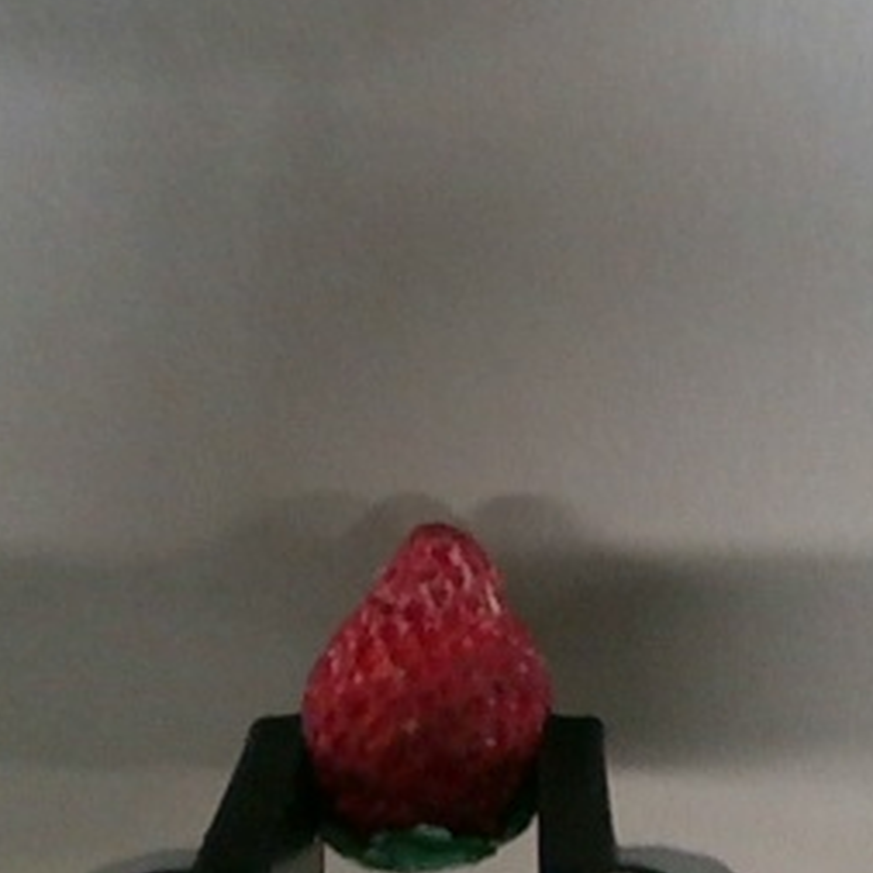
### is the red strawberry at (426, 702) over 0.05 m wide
No.

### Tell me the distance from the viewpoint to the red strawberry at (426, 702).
Somewhere near 148 mm.

